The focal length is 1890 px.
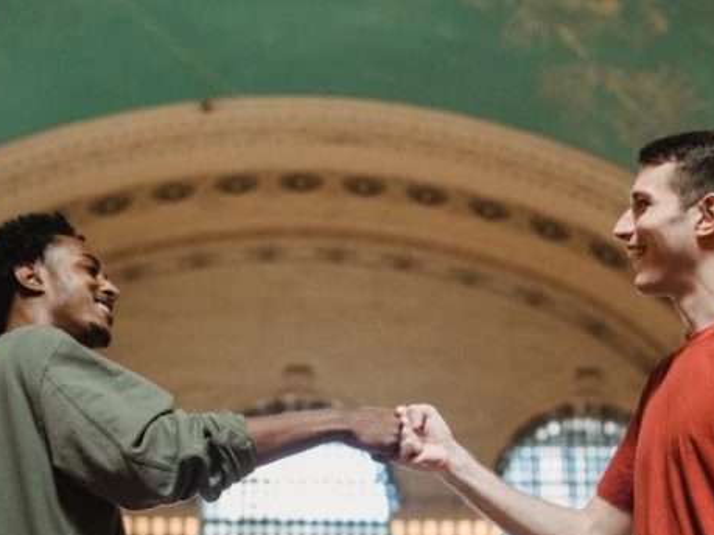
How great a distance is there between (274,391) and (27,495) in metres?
14.5

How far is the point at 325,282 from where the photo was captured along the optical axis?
753 inches

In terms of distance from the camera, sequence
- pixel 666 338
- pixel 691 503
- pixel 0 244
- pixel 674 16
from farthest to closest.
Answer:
pixel 666 338, pixel 674 16, pixel 0 244, pixel 691 503

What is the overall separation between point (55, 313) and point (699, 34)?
10874 millimetres

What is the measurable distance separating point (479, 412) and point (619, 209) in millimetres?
2996

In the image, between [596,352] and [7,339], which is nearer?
[7,339]

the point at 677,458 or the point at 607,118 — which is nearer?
the point at 677,458

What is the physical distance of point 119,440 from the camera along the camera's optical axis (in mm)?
4267

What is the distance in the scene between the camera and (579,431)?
62.3ft

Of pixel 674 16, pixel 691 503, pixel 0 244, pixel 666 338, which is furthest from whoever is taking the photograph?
pixel 666 338

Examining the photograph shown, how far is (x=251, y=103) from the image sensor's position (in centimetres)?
1659

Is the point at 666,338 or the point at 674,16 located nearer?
the point at 674,16

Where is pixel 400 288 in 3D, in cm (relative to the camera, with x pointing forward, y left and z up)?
(1912, -44, -21)

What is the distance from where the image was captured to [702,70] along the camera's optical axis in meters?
15.2

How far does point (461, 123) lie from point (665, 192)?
1227 cm

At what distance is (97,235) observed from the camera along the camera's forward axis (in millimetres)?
18162

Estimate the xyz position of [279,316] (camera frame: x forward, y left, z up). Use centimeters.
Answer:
(1910, 79, -50)

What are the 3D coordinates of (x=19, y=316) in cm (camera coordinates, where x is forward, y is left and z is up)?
(488, 87, -13)

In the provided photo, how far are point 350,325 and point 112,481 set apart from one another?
1482cm

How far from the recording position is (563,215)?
17.5 metres

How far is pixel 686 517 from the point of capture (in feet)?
12.9

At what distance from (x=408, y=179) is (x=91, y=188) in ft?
9.62

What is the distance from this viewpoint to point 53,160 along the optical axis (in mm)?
16673
